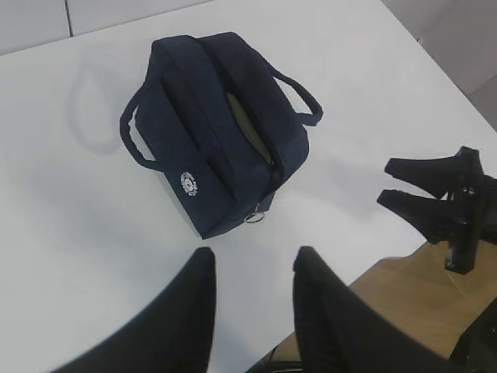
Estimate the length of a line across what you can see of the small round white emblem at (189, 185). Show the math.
Real size ≈ 3.3 cm
Endpoints: (183, 173), (194, 195)
Apparent size = sqrt((194 - 183)^2 + (195 - 173)^2) = 25 px
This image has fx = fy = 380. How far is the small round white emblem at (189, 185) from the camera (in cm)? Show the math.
Distance = focal length * real size / apparent size = 380 * 3.3 / 25 = 50.2 cm
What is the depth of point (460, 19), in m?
1.341
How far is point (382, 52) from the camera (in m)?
0.865
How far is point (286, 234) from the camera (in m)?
0.603
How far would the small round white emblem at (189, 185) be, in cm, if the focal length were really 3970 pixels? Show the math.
Distance = focal length * real size / apparent size = 3970 * 3.3 / 25 = 524.0 cm
